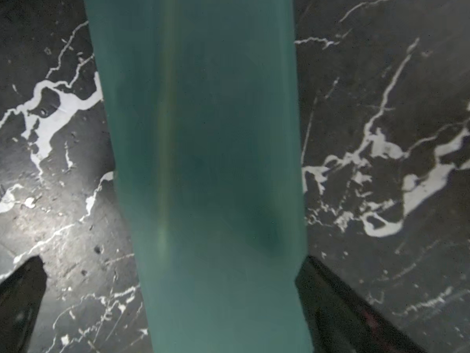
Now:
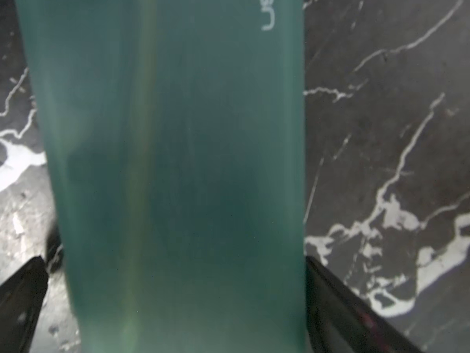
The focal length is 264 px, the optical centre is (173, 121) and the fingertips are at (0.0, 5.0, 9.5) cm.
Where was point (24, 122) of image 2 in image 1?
[73, 74]
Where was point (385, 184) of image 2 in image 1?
[371, 119]
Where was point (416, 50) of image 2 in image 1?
[392, 2]
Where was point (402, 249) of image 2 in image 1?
[389, 176]
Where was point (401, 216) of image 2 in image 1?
[387, 147]
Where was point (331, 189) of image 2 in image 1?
[324, 124]
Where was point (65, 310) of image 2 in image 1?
[107, 232]
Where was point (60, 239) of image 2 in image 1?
[103, 170]
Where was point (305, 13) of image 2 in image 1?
out of view
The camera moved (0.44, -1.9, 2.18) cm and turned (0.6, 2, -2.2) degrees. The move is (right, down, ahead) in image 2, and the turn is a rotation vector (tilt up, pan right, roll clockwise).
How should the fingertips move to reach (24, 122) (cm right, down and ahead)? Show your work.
In image 1: (73, 74)
Lens distortion: small, but non-square pixels can throw off triangulation
Estimated depth ≈ 8.8 cm
Right of the camera = (x - centre x) × depth / focal length = (24 - 173) × 8.8 / 264 = -5.0 cm
Down from the camera = (y - centre y) × depth / focal length = (122 - 121) × 8.8 / 264 = 0.0 cm
Offset = (right, down, depth) - fingertips = (-5.0, 0.0, 8.8) - (0.0, 5.0, 9.5) = (-5.0, -5.0, -0.7) cm
Is that point where the fingertips would close? no
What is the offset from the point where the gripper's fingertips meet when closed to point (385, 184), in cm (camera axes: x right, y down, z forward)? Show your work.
In image 1: (371, 119)
Lens distortion: small
With the camera's turn undone = (371, 119) rotated by (-0.6, -2, 2.2) degrees = (357, 129)
Shift in y = 129 - 184 = -55 px
Pixels from centre = 129 - 121 = 8 px
Depth = (focal length × move down - pixels from centre × move ahead) / shift = (264 × (-1.9) - 8 × 2.18) / (-55) = (-501.6 - 17.44) / (-55) = -519.04 / (-55) = 9.4 cm
Right of the camera ≈ 7.6 cm
Down from the camera ≈ 2.1 cm
Offset = (right, down, depth) - fingertips = (7.6, 2.1, 9.4) - (0.0, 5.0, 9.5) = (7.6, -2.9, -0.1) cm
Is that point where the fingertips would close? no
